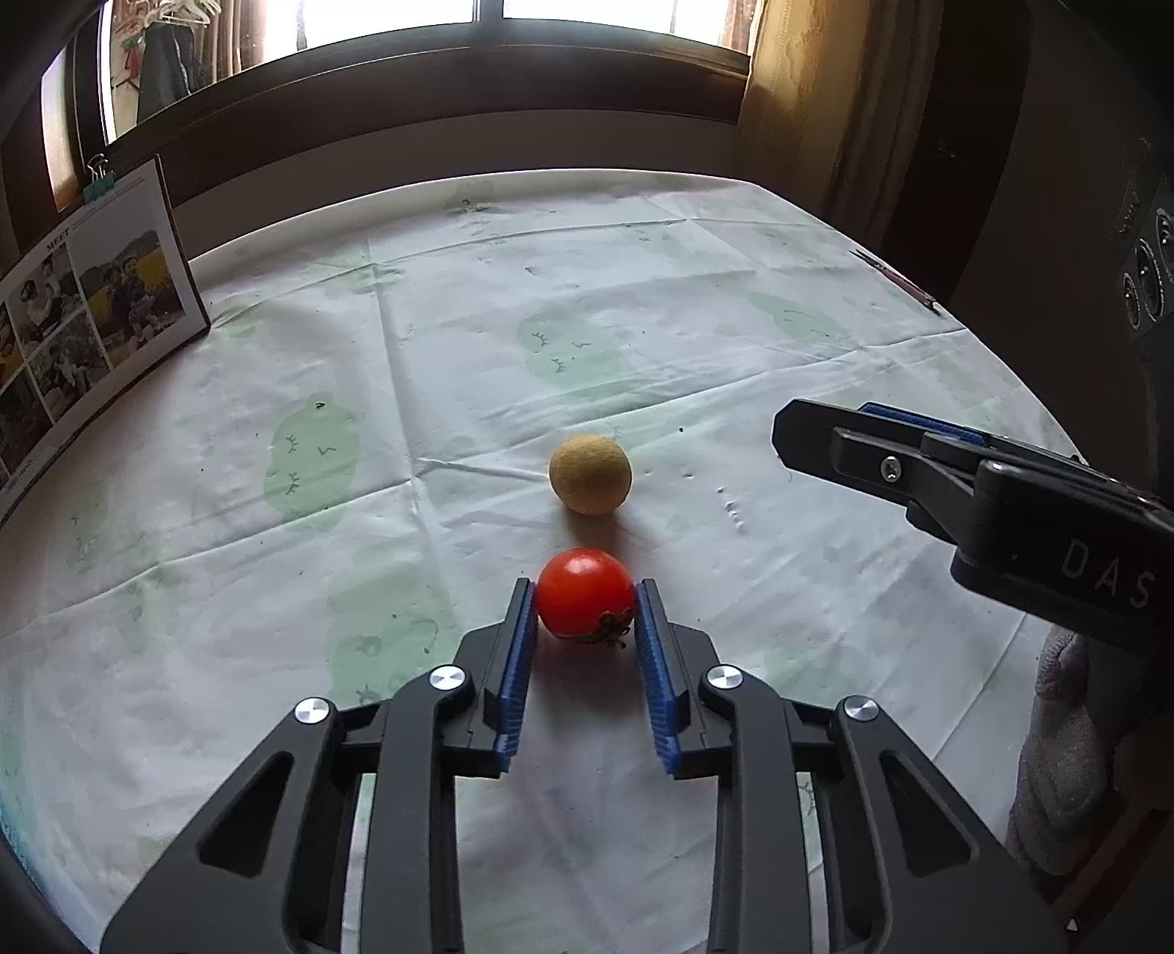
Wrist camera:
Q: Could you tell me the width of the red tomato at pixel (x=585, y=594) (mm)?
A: 26 mm
